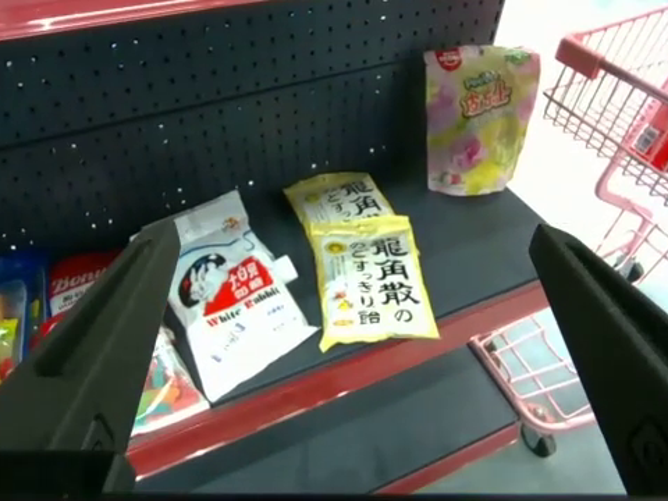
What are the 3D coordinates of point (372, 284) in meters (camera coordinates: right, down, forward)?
(0.045, 0.041, 0.535)

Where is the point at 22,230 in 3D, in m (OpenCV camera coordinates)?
(-0.383, -0.025, 0.550)

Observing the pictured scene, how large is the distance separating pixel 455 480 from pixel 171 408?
2.176 feet

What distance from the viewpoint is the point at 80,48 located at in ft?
1.52

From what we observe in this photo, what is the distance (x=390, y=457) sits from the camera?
80.8 centimetres

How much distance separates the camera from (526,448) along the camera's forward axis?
3.052ft

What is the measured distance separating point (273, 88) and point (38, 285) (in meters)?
0.37

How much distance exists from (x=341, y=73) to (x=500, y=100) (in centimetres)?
22.2

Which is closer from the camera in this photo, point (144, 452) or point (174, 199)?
point (144, 452)

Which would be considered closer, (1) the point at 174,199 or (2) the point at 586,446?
(1) the point at 174,199

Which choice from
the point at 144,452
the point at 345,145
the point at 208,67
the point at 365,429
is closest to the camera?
the point at 144,452

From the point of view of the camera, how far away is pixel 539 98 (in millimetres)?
666

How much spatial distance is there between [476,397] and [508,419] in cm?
6.7

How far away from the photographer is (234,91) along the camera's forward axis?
1.824 feet

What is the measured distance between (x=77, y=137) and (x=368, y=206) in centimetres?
36.7

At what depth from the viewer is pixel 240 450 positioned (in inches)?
31.56

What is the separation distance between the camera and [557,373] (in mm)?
1068

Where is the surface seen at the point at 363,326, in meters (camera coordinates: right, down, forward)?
(0.033, 0.083, 0.496)

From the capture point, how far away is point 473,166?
25.78 inches

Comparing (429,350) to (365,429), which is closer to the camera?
(429,350)

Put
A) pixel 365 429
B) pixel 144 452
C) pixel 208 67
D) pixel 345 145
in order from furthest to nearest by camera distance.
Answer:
pixel 365 429, pixel 345 145, pixel 208 67, pixel 144 452

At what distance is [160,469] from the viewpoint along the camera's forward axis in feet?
1.45

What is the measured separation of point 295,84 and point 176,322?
329mm
